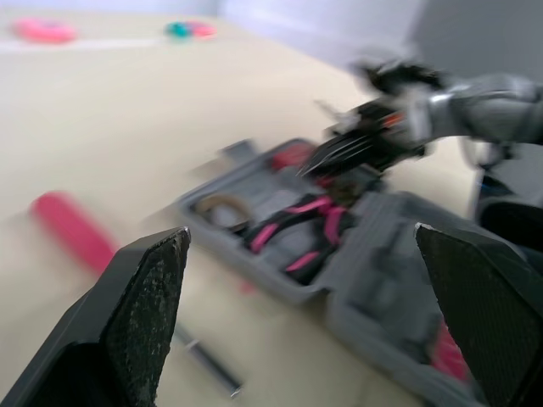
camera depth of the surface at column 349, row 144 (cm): 30.0
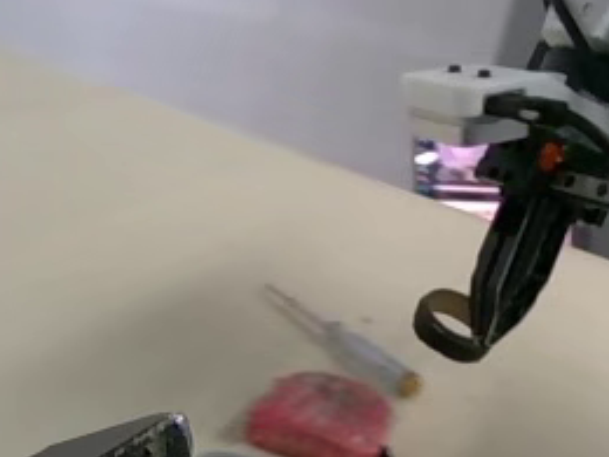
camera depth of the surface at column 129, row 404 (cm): 40.2
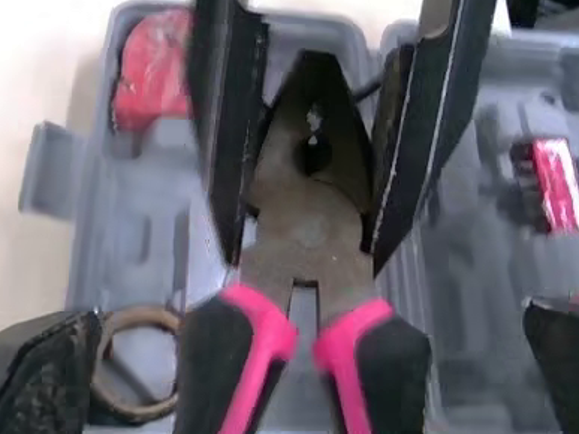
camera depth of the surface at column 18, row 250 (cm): 22.9
